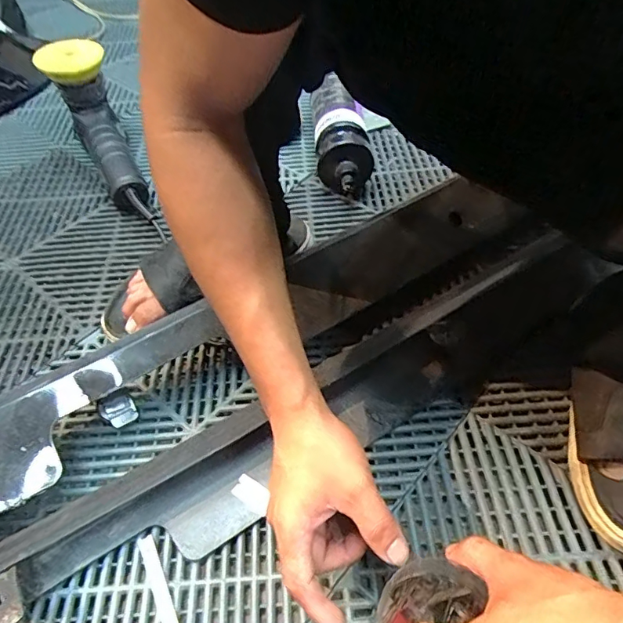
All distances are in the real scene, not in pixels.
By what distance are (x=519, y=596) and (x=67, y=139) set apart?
896mm

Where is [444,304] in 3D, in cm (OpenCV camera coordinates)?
(15.3, -0.8, 56.7)

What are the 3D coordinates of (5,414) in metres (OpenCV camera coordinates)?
(-0.274, 0.093, 0.430)

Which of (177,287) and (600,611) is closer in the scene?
(600,611)

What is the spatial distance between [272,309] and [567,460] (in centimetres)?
31.4

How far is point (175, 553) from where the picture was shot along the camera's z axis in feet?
1.39

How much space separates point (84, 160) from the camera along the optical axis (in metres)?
0.81

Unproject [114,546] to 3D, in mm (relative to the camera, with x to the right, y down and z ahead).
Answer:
(-174, 207, 421)

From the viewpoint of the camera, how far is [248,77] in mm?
310

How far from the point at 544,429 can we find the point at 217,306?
1.120 ft

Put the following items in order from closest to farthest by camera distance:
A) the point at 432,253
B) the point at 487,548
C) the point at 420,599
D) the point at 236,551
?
1. the point at 487,548
2. the point at 420,599
3. the point at 236,551
4. the point at 432,253

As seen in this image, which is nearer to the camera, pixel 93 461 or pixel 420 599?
pixel 420 599

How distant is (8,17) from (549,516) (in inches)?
51.57

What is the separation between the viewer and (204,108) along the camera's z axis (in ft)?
1.03

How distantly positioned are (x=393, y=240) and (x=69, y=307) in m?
0.41

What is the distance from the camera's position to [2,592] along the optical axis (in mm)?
362

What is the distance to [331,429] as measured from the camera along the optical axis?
344 millimetres

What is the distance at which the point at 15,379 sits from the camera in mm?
548

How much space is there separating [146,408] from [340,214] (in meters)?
0.38

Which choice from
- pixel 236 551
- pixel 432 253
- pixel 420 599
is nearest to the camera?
pixel 420 599

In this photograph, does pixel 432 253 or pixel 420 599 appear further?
pixel 432 253

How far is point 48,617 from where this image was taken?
15.39 inches

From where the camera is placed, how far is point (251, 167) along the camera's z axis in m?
0.37
